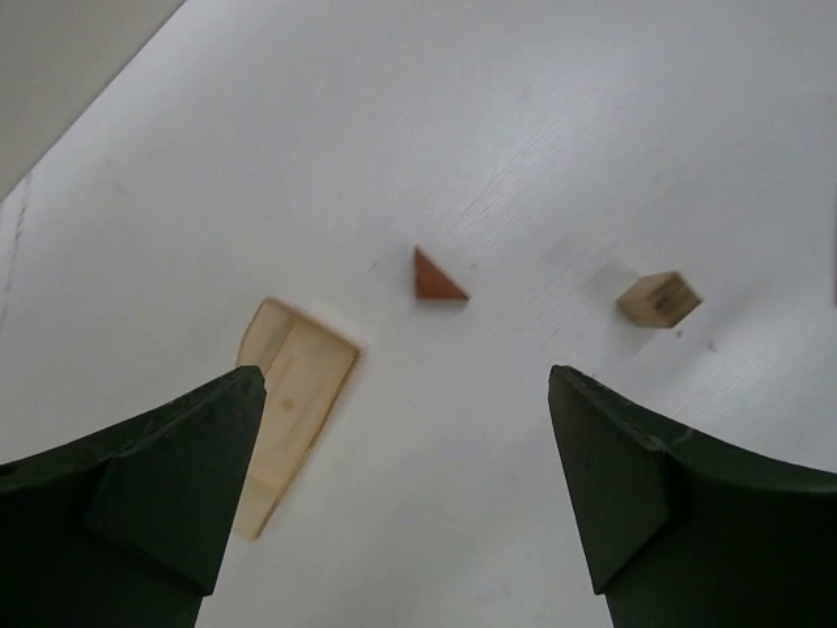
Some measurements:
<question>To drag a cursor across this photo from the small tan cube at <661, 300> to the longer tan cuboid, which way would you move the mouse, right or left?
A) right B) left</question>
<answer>B</answer>
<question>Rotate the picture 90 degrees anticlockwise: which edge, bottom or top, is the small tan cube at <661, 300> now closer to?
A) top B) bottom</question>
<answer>A</answer>
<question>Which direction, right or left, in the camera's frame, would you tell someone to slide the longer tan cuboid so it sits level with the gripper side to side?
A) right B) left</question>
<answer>A</answer>
